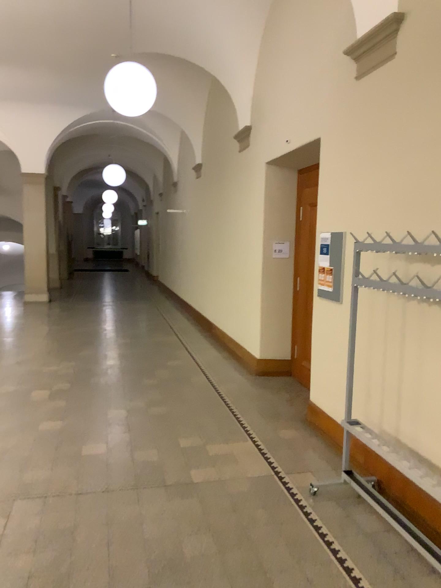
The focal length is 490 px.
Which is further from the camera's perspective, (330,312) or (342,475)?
(330,312)

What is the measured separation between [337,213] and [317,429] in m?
1.93

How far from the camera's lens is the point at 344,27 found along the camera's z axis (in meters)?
3.98

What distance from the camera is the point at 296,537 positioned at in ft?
9.39

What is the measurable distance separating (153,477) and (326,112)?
11.0 feet

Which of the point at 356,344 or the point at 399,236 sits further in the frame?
the point at 356,344

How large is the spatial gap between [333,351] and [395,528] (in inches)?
63.0

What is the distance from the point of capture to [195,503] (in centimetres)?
321

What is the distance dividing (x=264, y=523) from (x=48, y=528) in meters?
1.29

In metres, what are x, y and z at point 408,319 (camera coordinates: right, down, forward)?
(1.23, 0.21, 3.15)

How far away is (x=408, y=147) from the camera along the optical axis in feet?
10.4

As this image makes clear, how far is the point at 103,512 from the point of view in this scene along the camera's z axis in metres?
3.06

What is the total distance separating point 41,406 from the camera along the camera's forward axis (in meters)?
4.79

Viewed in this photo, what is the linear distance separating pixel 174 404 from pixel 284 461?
59.6 inches

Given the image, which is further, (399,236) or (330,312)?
(330,312)

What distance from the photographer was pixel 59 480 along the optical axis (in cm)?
346

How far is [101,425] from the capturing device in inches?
174

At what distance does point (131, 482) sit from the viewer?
11.3ft

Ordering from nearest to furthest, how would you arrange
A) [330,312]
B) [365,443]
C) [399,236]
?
[365,443] < [399,236] < [330,312]

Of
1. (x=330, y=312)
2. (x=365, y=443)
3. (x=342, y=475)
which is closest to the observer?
(x=365, y=443)

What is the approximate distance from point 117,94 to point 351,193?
244cm

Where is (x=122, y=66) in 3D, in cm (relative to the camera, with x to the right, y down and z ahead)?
(-94, -212, 468)

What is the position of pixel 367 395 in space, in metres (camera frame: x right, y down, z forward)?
(1.13, 0.82, 3.73)
